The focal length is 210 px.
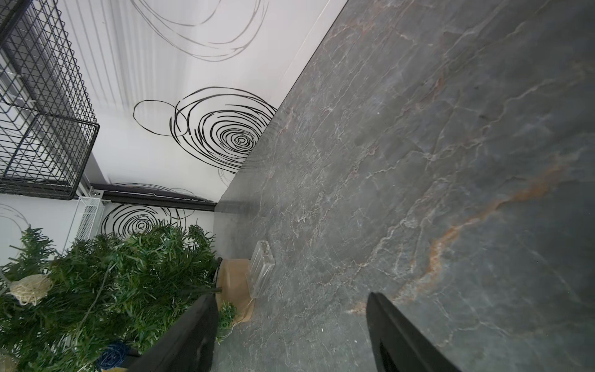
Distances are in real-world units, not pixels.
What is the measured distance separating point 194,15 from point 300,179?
0.910 feet

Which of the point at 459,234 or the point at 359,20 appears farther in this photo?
the point at 359,20

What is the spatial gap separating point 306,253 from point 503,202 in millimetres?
193

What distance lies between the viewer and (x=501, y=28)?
12.6 centimetres

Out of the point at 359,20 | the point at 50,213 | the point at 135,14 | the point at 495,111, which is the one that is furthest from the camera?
the point at 50,213

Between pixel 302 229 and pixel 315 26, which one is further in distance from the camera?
pixel 315 26

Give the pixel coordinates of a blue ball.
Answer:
[112, 354]

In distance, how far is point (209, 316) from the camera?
0.087 meters

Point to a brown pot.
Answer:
(235,284)

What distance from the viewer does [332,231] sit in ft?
0.754

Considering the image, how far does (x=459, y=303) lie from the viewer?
12.6 cm

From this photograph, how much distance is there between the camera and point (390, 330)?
0.245ft

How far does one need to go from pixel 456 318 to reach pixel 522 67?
14.0 cm

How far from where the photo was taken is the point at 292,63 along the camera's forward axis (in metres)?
0.377

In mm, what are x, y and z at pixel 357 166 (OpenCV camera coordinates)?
(67, -18, 212)

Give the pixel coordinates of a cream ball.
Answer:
(30,288)

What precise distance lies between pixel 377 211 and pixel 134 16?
0.421 m

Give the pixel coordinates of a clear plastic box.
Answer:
[262,267]

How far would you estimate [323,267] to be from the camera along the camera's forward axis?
0.234 metres

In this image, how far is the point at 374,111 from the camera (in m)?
0.203

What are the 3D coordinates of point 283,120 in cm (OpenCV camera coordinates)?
(-1.6, -11.3, 38.7)
